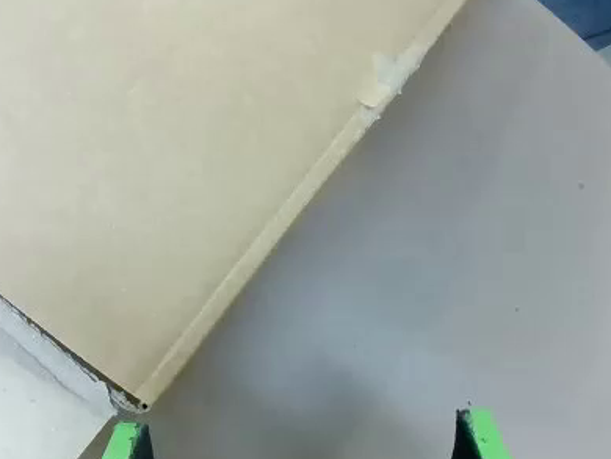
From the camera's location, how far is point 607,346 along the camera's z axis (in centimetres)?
28.2

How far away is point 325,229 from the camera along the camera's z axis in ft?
0.873

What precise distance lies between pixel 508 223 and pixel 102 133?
0.217 meters

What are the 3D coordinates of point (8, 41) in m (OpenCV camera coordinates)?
(-0.076, -0.050, 0.129)

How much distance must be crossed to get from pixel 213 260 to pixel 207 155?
2.7 centimetres

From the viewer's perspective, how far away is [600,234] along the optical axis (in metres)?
0.296

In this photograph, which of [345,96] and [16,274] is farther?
[345,96]

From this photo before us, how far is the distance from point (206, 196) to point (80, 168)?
33mm

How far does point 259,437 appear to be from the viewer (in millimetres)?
240

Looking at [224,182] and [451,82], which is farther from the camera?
[451,82]

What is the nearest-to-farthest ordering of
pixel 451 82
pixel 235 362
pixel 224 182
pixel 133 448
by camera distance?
pixel 133 448
pixel 224 182
pixel 235 362
pixel 451 82

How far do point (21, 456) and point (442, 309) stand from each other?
20.0cm

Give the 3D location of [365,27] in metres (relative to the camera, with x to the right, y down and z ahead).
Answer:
(0.019, -0.062, 0.167)

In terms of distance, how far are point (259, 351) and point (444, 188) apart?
122 millimetres

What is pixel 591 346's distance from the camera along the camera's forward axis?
280 millimetres

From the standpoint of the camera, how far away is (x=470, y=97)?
0.298 meters

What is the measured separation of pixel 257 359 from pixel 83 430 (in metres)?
0.118

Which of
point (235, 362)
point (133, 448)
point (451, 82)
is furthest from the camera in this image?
point (451, 82)

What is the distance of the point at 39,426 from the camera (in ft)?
0.434

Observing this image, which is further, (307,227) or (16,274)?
(307,227)

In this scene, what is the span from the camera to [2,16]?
12.8 cm

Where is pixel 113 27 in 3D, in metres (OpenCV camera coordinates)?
(-0.050, -0.054, 0.139)

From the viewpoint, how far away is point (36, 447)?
13.0cm
